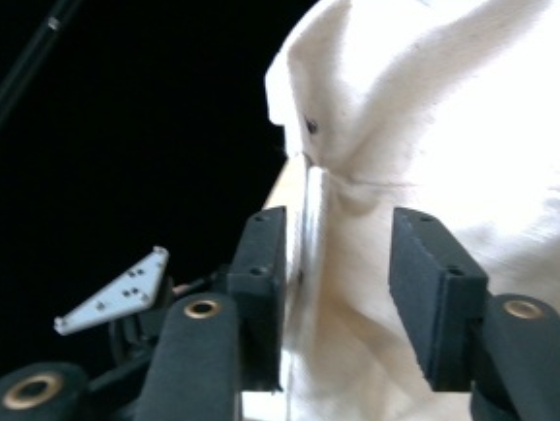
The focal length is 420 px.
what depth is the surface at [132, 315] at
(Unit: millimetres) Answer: 319 mm.
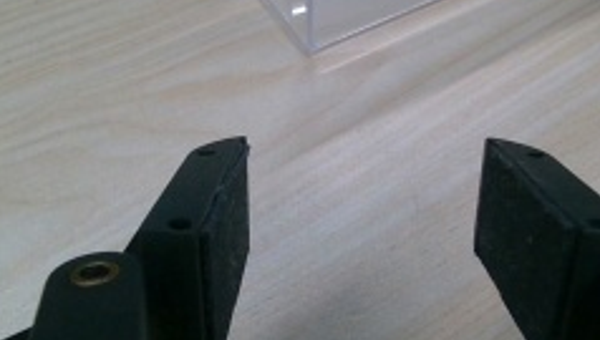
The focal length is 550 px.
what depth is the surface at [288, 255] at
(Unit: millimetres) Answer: 140 mm.
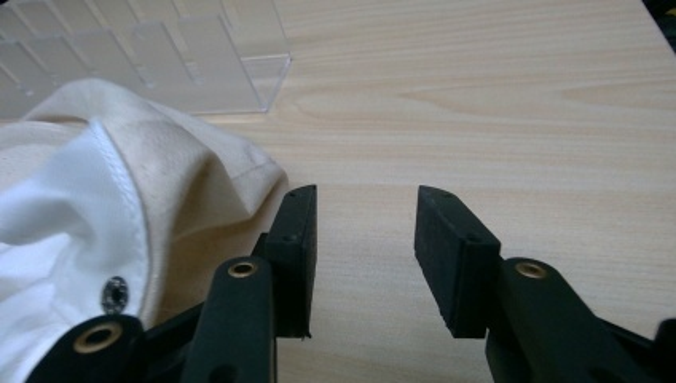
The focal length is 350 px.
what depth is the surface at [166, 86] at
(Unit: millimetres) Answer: 230 mm.
